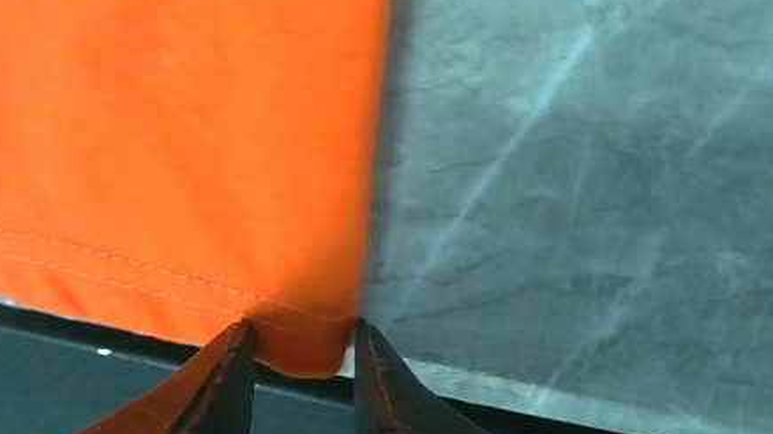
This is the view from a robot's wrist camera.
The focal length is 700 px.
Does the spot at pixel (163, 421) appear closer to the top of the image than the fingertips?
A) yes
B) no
B
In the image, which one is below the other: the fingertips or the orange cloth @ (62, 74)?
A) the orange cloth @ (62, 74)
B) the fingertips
B
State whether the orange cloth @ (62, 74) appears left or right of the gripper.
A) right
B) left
B
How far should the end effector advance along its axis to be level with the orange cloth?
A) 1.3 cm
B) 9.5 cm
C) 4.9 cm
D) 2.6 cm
D
